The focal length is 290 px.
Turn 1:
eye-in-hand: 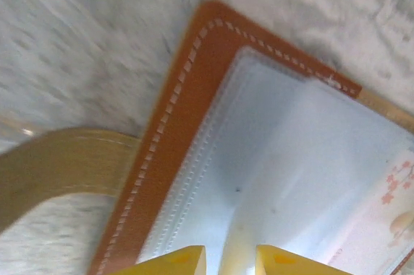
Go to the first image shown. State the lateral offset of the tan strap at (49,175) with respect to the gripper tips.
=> Left by 51 millimeters.
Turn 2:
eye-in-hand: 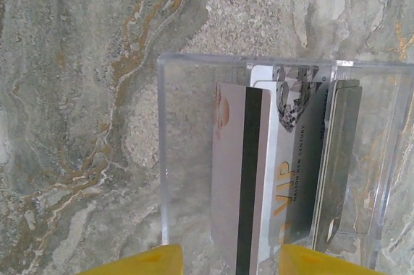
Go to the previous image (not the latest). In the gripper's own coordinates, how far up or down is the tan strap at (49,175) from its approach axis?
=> Up by 32 millimeters.
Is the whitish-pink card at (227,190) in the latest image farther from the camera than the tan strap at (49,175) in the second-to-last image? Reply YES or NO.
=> YES.
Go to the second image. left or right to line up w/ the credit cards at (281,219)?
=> Right.
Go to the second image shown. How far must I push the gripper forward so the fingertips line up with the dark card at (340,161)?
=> About 49 millimeters.
